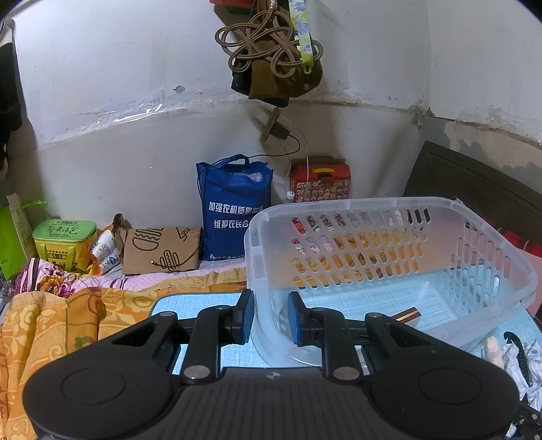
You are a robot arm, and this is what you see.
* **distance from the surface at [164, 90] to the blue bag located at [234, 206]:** 50.3 centimetres
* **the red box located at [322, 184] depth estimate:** 103.1 centimetres
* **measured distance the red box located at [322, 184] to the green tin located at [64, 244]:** 105.5 centimetres
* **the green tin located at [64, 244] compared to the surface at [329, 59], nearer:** the green tin located at [64, 244]
